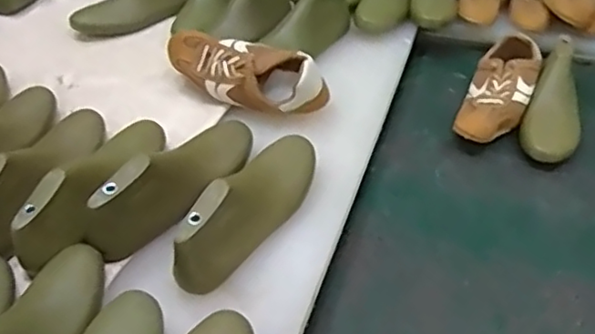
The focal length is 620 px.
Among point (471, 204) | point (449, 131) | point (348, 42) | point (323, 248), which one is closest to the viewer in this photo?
point (323, 248)

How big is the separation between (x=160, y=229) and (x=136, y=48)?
483 millimetres

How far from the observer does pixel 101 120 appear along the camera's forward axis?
934mm

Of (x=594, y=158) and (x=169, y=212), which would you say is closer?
(x=169, y=212)

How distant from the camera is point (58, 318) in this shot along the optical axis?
0.683 meters

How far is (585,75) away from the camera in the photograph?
1.168m

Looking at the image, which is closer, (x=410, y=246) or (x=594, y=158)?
(x=410, y=246)

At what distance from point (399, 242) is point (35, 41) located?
0.754m

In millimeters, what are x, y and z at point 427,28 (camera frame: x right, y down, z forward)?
(247, -263, 1175)

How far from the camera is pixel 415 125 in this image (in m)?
1.026

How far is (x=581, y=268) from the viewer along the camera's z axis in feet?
2.654

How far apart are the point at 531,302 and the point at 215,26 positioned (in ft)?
2.327

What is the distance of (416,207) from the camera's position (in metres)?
0.887

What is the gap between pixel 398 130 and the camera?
101.6cm

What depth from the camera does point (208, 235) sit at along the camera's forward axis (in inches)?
27.75

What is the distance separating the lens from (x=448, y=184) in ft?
3.047

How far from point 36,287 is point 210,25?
2.088ft

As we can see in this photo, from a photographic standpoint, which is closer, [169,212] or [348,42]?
[169,212]

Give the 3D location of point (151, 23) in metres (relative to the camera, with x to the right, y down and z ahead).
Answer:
(-0.281, -0.277, 1.193)

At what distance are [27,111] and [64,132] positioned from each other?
10.1 cm

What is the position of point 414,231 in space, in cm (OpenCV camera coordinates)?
(16.1, 8.9, 85.4)

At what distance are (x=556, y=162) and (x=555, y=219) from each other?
0.109 m

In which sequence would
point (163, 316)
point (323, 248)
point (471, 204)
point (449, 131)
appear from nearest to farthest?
point (163, 316) → point (323, 248) → point (471, 204) → point (449, 131)
